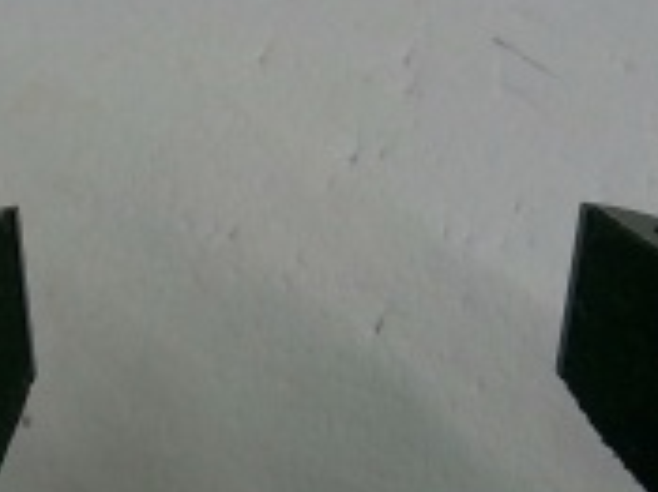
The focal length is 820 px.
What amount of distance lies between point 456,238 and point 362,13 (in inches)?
2.14

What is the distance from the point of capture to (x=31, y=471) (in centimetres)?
11.5

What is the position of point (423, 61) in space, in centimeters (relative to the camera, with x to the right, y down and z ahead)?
(1.8, -3.7, 16.7)

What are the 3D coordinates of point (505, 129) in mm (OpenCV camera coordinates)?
(33, -22, 162)

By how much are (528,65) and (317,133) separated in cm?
4.8

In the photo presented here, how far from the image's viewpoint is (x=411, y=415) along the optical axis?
0.130 m

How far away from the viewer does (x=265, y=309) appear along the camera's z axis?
13.5 centimetres

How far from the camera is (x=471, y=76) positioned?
167 mm

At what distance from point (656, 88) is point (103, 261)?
0.379 feet

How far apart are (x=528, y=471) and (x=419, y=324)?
0.028m

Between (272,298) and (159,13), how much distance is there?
0.066m

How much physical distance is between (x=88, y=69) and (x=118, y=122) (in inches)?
0.55

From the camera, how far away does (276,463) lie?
123 mm

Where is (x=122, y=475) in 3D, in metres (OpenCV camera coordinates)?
(-0.031, 0.034, 0.117)

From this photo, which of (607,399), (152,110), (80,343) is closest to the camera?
(607,399)

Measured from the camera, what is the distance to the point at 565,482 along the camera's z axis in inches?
5.11

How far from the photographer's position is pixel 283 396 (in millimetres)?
128

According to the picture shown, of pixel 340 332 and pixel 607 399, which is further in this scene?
pixel 340 332

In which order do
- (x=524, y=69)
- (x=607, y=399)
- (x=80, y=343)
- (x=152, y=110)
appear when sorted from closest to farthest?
(x=607, y=399)
(x=80, y=343)
(x=152, y=110)
(x=524, y=69)

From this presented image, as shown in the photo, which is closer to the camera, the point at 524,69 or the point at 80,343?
the point at 80,343

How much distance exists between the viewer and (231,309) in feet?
0.438

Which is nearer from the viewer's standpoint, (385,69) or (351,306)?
(351,306)

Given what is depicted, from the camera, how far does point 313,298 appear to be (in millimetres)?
137
